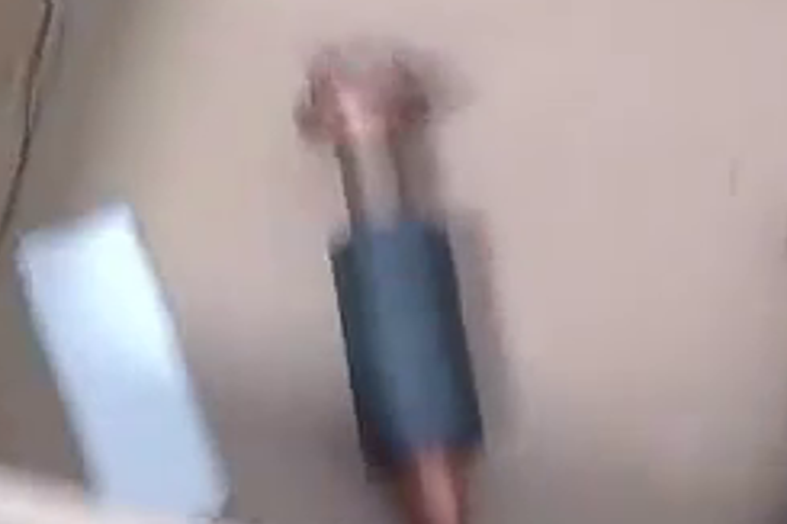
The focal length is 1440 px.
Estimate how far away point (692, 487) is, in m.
0.218
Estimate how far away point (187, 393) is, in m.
0.220
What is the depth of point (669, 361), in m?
0.222
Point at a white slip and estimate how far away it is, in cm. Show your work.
Pixel: (120, 361)
Opposite edges: (61, 399), (182, 355)
Size in pixels = √((182 - 61)² + (399 - 355)²) = 129 px
Actual size ≈ 1.9 cm
Distance from the camera = focal length · actual size / size in pixels = 1440 · 1.9 / 129 = 21.2 cm
